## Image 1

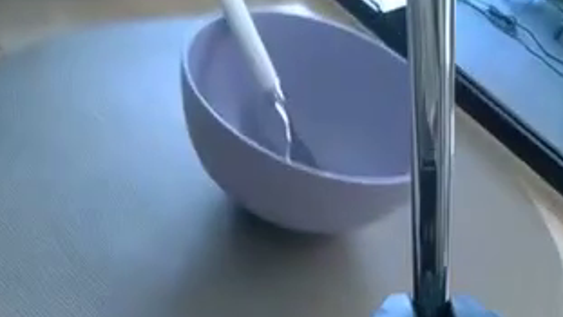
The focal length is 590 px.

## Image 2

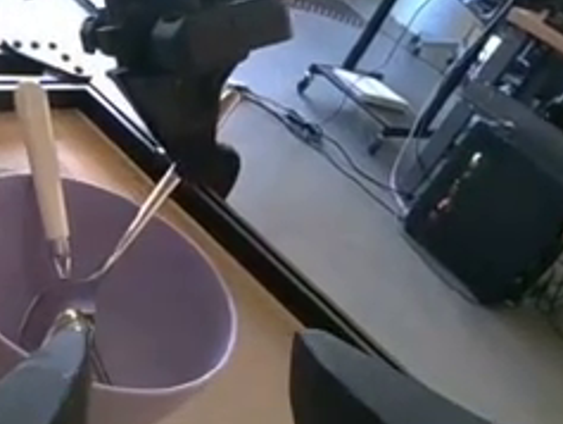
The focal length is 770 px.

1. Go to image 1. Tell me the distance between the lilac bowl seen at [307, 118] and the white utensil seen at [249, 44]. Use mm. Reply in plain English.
About 62 mm.
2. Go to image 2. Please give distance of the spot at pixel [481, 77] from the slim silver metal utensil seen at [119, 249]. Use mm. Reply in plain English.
I'd say 2888 mm.
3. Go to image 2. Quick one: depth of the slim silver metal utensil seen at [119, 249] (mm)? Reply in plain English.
Roughly 403 mm.
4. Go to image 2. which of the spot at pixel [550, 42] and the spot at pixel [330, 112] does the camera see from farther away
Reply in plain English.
I think the spot at pixel [330, 112].
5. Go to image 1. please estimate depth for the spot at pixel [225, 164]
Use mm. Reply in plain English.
The depth is 281 mm.
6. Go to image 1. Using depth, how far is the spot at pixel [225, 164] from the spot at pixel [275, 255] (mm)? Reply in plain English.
approx 65 mm
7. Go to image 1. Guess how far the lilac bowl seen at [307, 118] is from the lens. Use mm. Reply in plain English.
Close to 370 mm.
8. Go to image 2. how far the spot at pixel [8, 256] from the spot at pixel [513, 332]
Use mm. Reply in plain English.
About 2556 mm apart.
